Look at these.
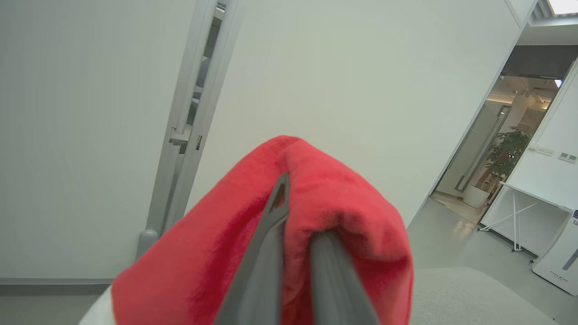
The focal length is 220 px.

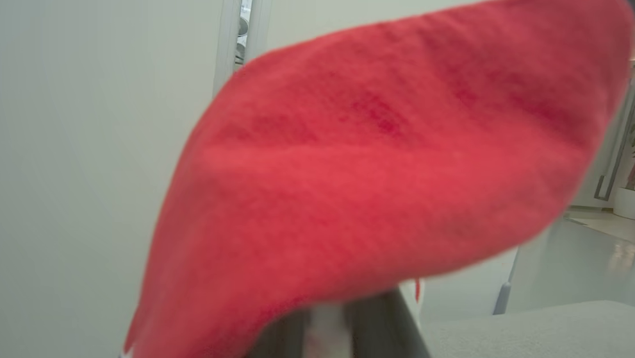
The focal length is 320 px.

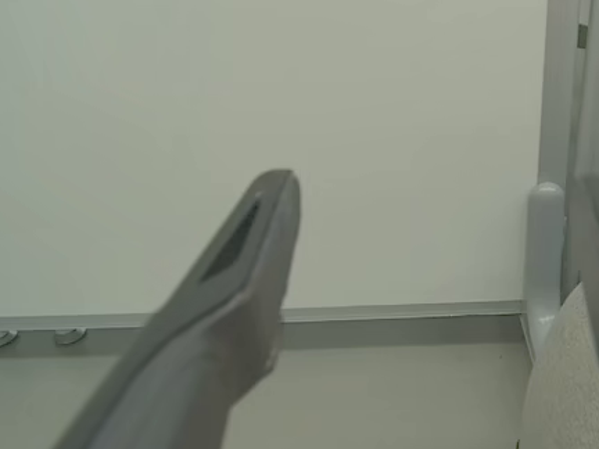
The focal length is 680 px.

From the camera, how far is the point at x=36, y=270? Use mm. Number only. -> 797
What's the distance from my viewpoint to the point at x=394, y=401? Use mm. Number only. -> 744
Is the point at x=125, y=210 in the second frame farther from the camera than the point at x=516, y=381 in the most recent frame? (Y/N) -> N.
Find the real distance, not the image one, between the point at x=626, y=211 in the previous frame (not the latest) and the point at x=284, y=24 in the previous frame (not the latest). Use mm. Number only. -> 4797
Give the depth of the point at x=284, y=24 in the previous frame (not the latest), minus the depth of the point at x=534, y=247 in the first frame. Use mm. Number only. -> -1700
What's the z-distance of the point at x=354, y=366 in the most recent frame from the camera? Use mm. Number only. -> 793
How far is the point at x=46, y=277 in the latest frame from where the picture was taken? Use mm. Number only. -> 800
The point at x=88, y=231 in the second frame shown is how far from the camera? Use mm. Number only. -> 552
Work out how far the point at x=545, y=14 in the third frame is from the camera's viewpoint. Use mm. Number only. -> 577
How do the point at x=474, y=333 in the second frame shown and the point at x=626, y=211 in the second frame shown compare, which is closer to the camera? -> point at x=474, y=333 in the second frame shown
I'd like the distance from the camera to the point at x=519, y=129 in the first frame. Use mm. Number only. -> 3303
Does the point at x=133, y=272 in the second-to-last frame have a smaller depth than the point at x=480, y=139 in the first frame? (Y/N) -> Y.
